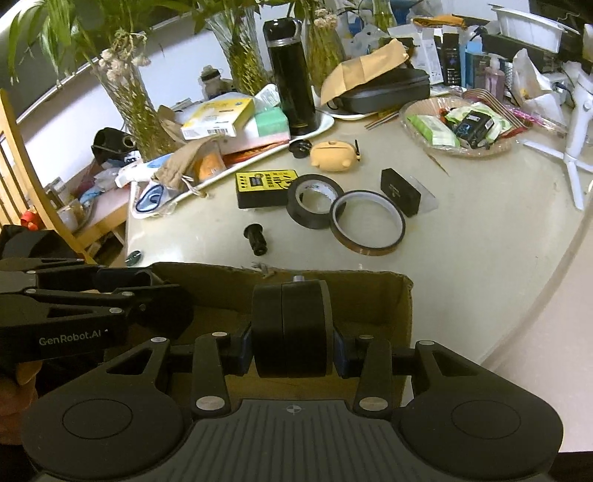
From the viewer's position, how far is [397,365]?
85 millimetres

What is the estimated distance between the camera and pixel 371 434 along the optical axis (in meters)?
0.05

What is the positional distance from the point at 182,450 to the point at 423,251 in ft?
0.96

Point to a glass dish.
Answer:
(463, 150)

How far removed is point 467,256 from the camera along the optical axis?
0.26 m

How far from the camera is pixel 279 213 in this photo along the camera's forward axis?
369mm

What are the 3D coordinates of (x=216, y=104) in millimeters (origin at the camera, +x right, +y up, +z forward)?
(-147, 295, 464)

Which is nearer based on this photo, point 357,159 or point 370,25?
point 357,159

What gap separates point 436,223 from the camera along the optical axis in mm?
299

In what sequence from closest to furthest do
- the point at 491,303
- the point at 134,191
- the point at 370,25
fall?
the point at 491,303
the point at 134,191
the point at 370,25

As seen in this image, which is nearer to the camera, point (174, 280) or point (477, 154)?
point (174, 280)

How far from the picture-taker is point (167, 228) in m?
0.41

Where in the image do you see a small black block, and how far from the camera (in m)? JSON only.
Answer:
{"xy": [400, 192], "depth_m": 0.307}

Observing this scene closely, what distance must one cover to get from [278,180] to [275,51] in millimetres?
253

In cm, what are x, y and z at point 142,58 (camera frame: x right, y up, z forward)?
(-19.8, 26.3, 25.7)

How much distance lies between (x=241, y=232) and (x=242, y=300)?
13.6cm

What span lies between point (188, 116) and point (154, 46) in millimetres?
595

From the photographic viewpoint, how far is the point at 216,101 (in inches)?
18.57

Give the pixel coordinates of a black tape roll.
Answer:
(315, 205)

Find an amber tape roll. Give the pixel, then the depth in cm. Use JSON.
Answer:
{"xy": [367, 227], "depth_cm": 31.8}

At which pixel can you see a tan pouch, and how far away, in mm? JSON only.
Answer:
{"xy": [334, 155], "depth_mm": 374}

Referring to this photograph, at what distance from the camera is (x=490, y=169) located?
336 mm

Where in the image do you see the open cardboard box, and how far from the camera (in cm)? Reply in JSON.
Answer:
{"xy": [371, 297], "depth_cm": 19.9}
